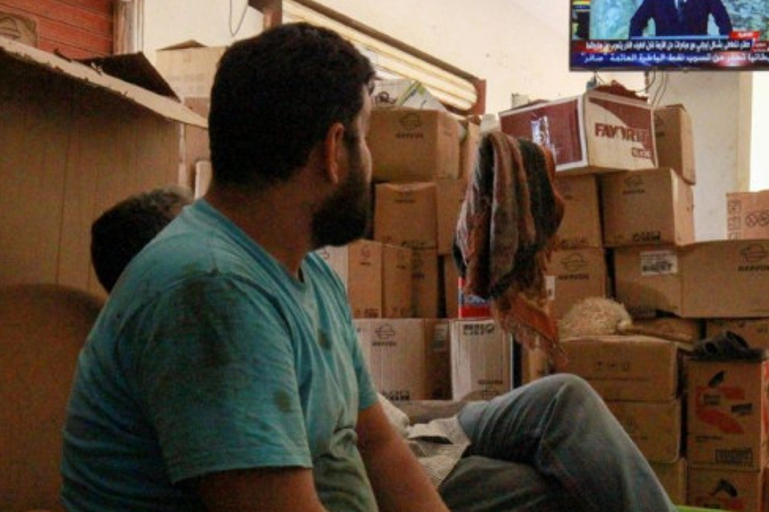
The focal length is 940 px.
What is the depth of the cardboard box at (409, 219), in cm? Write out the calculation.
Edge pixels: (414, 182), (414, 249)
True size: about 23.5 cm
Apparent size = 249 - 182 = 67 px
Distance = focal length * true size / apparent size = 940 * 23.5 / 67 = 329.7 cm
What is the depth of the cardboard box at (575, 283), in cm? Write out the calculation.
Edge pixels: (561, 249), (561, 318)
True size: about 23.0 cm
Apparent size = 318 - 249 = 69 px
Distance = focal length * true size / apparent size = 940 * 23.0 / 69 = 313.3 cm
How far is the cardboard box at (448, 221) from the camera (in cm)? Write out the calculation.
Edge pixels: (448, 178), (447, 254)
True size: about 26.0 cm
Apparent size = sqrt((448 - 447)^2 + (254 - 178)^2) = 76 px
Distance = focal length * true size / apparent size = 940 * 26.0 / 76 = 321.6 cm
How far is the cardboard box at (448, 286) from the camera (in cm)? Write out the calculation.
Edge pixels: (448, 254), (451, 318)
True size: about 22.5 cm
Apparent size = sqrt((451 - 448)^2 + (318 - 254)^2) = 64 px
Distance = focal length * true size / apparent size = 940 * 22.5 / 64 = 330.5 cm
